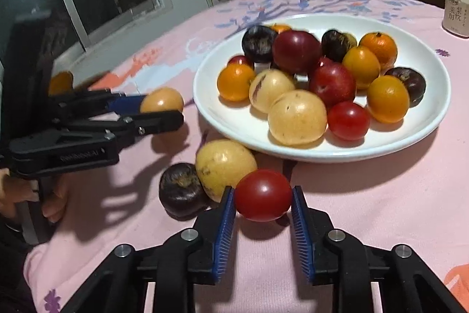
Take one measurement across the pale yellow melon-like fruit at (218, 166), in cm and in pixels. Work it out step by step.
Real size ≈ 3.5 cm
Opposite edges: (200, 182), (243, 146)
Size in pixels = √((243 - 200)² + (182 - 146)²) = 56 px
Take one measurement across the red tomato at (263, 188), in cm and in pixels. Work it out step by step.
Real size ≈ 2.9 cm
Opposite edges: (263, 168), (263, 222)
Size in pixels = 222 - 168 = 54 px
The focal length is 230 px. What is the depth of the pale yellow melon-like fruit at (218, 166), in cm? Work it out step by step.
Distance from the camera = focal length · real size / size in pixels = 230 · 3.5 / 56 = 14.4 cm
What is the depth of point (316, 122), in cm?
14.9
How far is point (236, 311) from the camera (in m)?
0.10
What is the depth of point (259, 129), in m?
0.19
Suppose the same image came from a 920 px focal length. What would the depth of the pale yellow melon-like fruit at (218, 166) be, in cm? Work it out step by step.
Distance from the camera = focal length · real size / size in pixels = 920 · 3.5 / 56 = 57.5 cm
